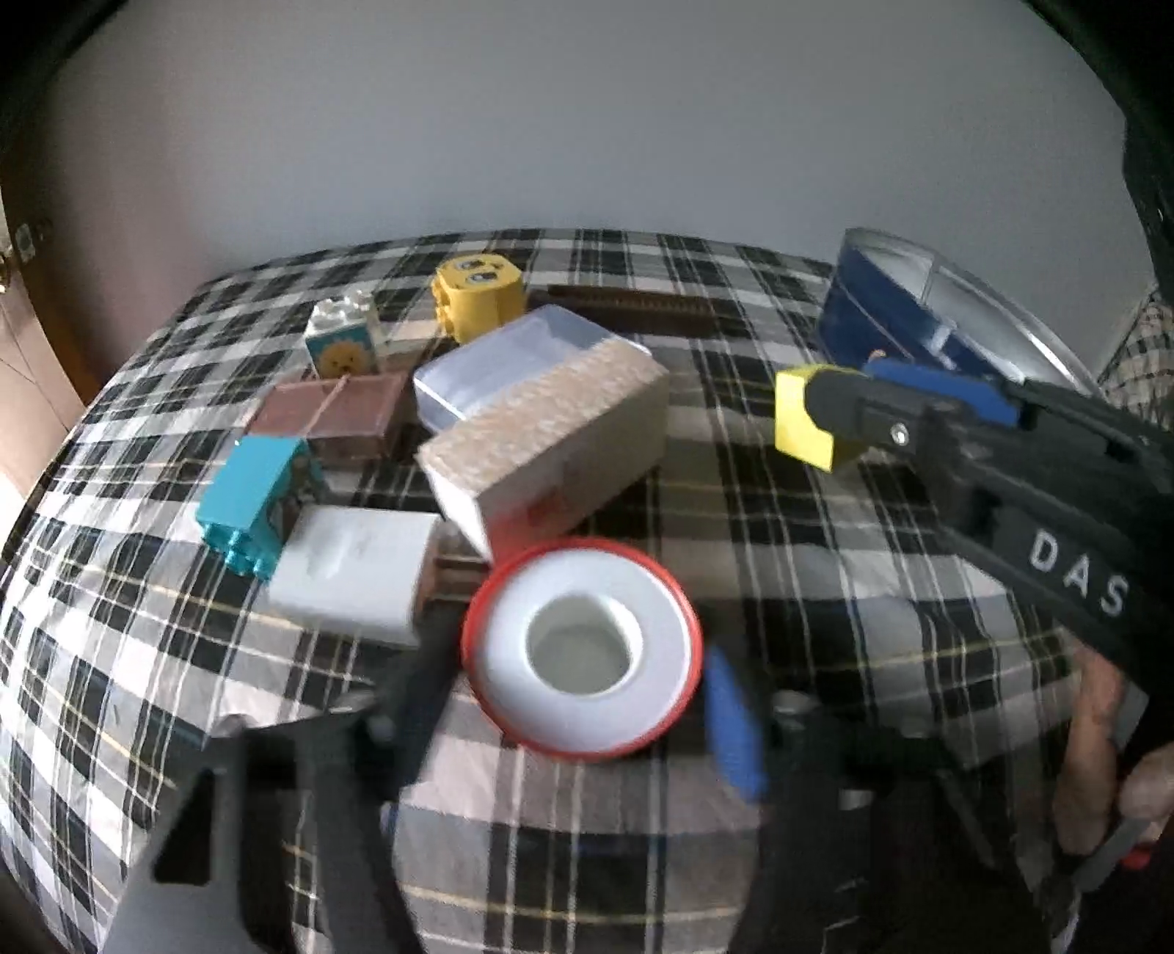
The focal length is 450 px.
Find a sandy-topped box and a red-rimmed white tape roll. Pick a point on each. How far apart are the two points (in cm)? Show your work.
Sandy-topped box: pixel (551, 448), depth ≈ 11.5 cm
Red-rimmed white tape roll: pixel (580, 654), depth ≈ 10.8 cm
Gap across the image ≈ 5.2 cm
Depth gap = 11.5 − 10.8 = 0.7 cm
Total distance = √(gap across the image² + depth gap²) = √(5.2² + 0.7²) = 5.2 cm
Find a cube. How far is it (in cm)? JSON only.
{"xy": [805, 420], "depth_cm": 12.8}
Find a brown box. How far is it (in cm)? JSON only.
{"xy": [332, 414], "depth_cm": 15.7}
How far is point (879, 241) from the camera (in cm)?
23.9
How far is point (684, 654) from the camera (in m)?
0.099
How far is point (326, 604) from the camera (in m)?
0.105
